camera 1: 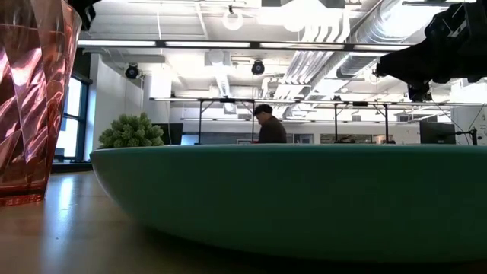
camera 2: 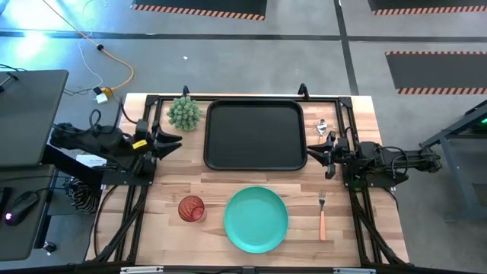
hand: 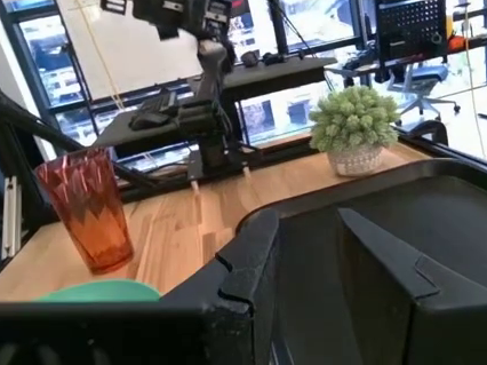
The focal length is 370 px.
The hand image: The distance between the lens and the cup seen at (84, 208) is 48.1 centimetres.
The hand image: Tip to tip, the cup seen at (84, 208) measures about 17.3 centimetres.
